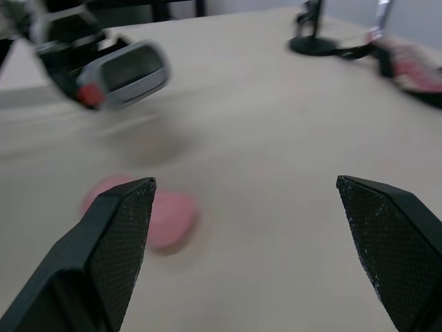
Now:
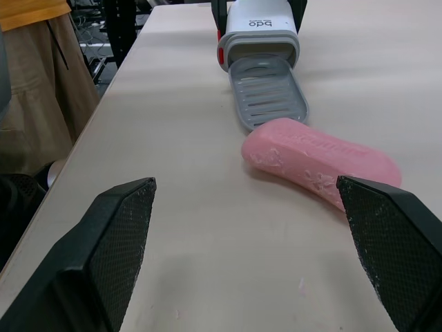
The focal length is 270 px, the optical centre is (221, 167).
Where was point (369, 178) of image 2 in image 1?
[161, 218]
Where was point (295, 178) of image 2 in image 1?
hidden
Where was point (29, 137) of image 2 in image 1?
out of view
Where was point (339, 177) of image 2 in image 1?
on the gripper
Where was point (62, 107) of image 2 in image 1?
out of view
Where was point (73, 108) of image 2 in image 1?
out of view
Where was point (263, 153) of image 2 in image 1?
hidden
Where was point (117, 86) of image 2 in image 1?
out of view
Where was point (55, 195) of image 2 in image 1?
out of view
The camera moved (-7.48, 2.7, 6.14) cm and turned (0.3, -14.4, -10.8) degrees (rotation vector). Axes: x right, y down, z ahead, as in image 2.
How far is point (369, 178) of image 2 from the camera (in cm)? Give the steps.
Same point in image 1: (161, 218)
Lens distortion: small
With the camera's turn undone = (161, 218) rotated by (-0.3, 14.4, 10.8) degrees = (221, 213)
Shift in x = 221 - 369 = -148 px
Pixels from centre = 221 - 221 = 0 px
Depth = (focal length × move right - pixels from centre × move ahead) / shift = (270 × (-7.48) - 0 × 6.14) / (-148) = (-2019.6 - 0) / (-148) = -2019.6 / (-148) = 13.6 cm
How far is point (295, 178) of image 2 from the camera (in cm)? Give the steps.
Same point in image 1: hidden, so can't triangulate
Depth by eye ≈ 15.5 cm
